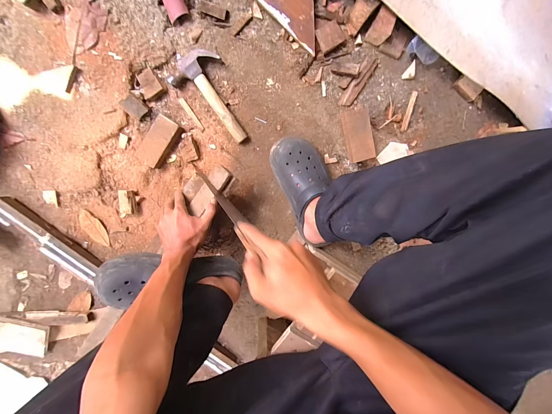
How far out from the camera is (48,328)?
672mm

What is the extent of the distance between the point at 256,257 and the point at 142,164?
1.530 ft

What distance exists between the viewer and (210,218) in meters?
0.520

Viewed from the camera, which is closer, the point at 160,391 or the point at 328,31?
the point at 160,391

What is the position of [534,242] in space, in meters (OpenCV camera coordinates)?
(0.242, 0.033, 0.243)

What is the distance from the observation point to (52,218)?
65.2 cm

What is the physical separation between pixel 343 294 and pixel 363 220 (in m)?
0.135

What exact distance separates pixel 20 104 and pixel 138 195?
0.322 m

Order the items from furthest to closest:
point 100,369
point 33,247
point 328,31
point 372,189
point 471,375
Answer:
point 33,247
point 328,31
point 372,189
point 471,375
point 100,369

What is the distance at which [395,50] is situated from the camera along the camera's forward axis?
60.4 cm

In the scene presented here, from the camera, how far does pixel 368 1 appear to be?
1.760 ft

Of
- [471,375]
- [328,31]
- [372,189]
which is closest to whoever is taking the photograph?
[471,375]

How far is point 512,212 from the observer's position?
0.267 metres

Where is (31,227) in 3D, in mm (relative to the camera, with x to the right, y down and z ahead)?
(-574, 47, 612)

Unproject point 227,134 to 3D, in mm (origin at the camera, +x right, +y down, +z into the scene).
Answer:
(-119, -178, 636)

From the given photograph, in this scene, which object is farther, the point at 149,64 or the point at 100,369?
the point at 149,64

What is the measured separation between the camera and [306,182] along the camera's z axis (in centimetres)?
57.7

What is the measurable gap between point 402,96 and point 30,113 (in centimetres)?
87.9

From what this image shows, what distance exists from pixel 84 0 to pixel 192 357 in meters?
0.760

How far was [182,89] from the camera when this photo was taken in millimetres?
617

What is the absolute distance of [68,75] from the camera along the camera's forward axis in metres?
0.592

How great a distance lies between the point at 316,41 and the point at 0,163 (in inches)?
31.27

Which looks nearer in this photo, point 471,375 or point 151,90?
point 471,375
